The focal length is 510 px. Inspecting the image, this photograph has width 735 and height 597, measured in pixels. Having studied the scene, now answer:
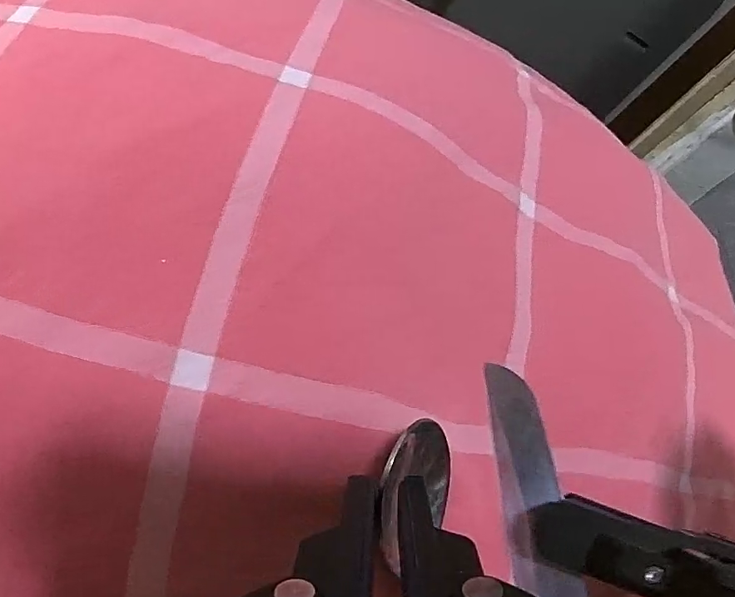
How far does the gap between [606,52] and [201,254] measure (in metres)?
1.126

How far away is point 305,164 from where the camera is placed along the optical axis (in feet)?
0.500

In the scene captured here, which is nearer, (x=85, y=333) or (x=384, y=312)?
(x=85, y=333)

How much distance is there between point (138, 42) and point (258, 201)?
0.248ft

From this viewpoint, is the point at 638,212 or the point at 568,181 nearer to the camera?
the point at 568,181

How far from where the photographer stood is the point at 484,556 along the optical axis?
0.132 metres

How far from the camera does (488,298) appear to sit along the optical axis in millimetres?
173

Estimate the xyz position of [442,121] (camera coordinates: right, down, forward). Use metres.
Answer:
(0.029, -0.070, 0.192)

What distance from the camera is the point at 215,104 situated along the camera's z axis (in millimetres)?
147

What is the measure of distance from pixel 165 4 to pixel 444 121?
0.385 ft

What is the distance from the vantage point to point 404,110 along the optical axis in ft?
0.599

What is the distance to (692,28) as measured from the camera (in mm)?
835

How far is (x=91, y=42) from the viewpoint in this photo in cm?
13.8

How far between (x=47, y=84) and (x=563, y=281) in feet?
0.657

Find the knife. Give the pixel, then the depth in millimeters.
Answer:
[522, 440], 156 millimeters

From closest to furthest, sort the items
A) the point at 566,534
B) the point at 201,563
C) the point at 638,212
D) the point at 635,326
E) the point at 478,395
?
the point at 201,563 < the point at 566,534 < the point at 478,395 < the point at 635,326 < the point at 638,212

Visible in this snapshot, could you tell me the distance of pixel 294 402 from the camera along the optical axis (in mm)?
129

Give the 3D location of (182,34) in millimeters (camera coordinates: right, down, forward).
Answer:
(-64, -93, 153)

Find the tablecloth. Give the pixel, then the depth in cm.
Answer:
[101, 157], 12.8 cm

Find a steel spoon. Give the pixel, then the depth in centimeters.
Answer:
(419, 461), 13.1 centimeters
